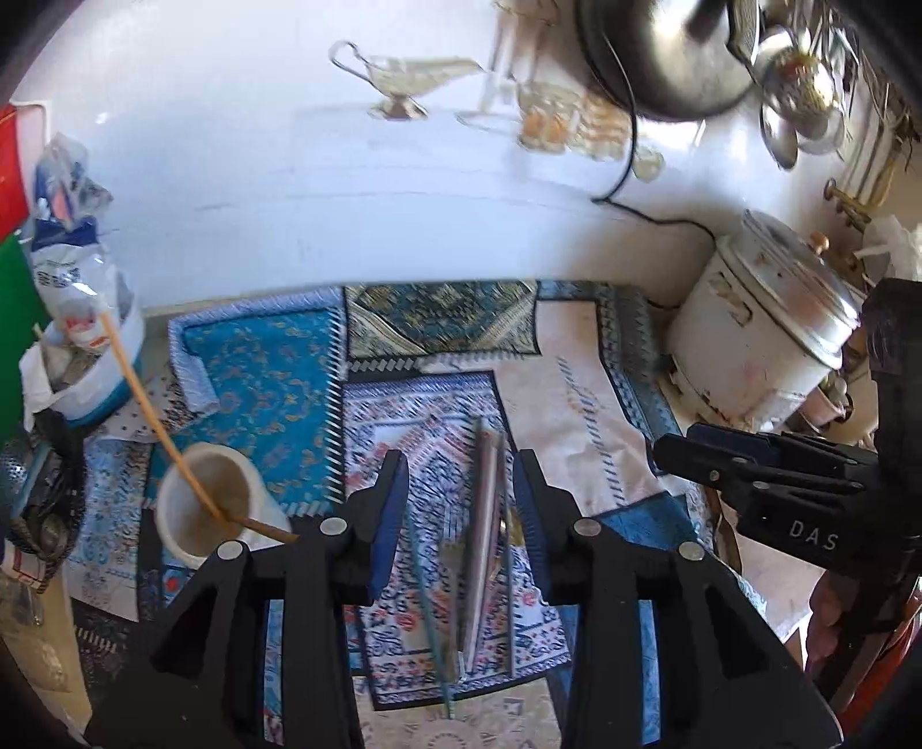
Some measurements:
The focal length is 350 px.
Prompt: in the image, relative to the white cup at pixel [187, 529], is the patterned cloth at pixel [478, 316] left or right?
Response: Right

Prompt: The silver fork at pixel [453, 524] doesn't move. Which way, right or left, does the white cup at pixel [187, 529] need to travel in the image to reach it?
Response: Right

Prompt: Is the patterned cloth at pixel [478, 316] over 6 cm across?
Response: Yes

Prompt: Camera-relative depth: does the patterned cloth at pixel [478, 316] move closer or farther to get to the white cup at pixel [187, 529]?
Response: Closer

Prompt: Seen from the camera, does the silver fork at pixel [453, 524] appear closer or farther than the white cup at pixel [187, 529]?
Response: Farther

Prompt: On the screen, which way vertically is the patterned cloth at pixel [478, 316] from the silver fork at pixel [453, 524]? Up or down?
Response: Up

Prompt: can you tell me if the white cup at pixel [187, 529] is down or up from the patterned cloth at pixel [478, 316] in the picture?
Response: Down

